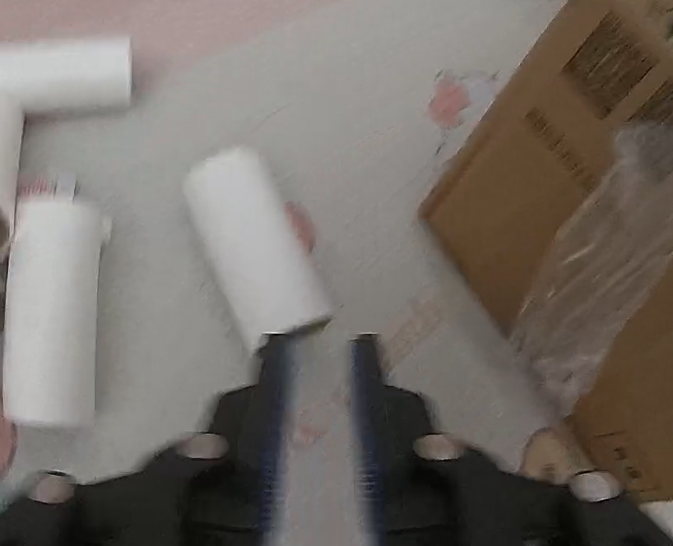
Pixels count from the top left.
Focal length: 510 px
Question: The cardboard box at pixel (667, 291) — depth (inches)? A rough figure will do.
Answer: 7

Question: The lone white paper roll at pixel (256, 242) — depth (inches)? A rough figure will do.
Answer: 9

Question: Pixel (180, 153) — depth (inches)? A rough figure will do.
Answer: 11

Question: Pixel (429, 538) — depth (inches)? A rough figure will do.
Answer: 3

